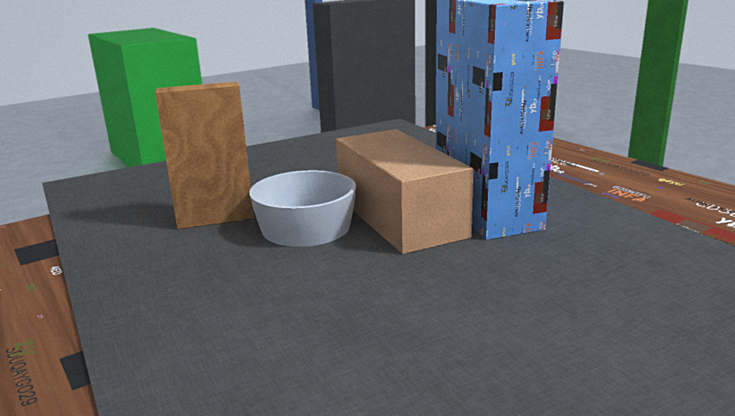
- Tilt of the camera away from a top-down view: 67°
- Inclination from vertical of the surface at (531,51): 0°
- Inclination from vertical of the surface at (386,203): 0°
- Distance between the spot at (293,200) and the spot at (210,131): 90 mm
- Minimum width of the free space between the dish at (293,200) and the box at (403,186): 5 mm
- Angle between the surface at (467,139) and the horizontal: 90°
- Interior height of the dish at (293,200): 29 mm
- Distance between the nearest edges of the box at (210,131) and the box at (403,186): 77 mm
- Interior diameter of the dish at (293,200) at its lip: 76 mm
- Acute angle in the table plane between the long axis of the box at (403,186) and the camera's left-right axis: 66°
